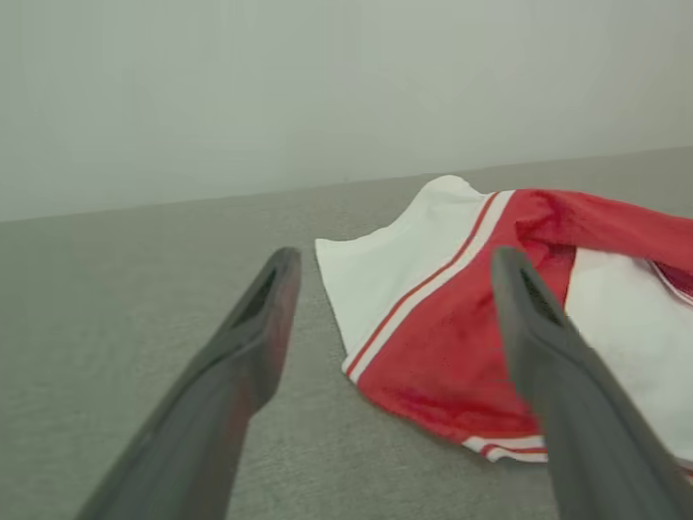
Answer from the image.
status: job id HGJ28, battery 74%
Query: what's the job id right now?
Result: the job id is HGJ28.
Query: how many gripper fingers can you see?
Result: two fingers
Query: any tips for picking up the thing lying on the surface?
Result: pinch a fold and lift gently
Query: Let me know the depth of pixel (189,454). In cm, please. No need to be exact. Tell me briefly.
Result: Its depth is about 7 cm.
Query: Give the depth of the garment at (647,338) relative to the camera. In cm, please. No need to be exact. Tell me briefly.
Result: Around 22 cm.
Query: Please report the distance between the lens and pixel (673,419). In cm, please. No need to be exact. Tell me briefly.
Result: Somewhere near 21 cm.
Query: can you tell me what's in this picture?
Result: a crumpled red and white piece of clothing lies on a grey surface in front of a pale wall, with two dark gripper fingers in the foreground.
